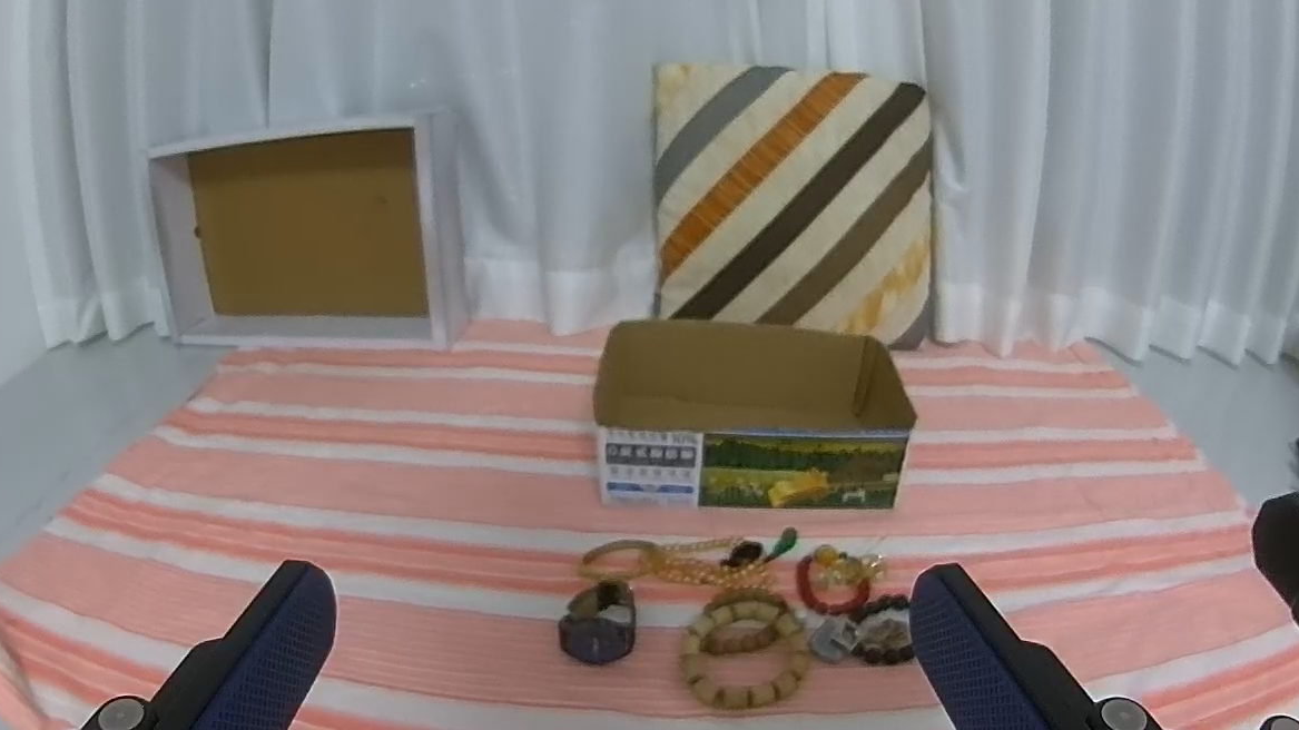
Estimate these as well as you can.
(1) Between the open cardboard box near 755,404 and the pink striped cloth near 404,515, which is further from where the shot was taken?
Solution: the open cardboard box
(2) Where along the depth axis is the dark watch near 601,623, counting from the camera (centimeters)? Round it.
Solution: 43 centimeters
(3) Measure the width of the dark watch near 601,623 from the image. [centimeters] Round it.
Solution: 5 centimeters
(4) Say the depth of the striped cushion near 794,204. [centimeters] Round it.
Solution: 85 centimeters
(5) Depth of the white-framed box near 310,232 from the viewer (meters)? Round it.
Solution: 0.93 meters
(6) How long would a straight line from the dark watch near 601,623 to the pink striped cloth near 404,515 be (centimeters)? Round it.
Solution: 24 centimeters
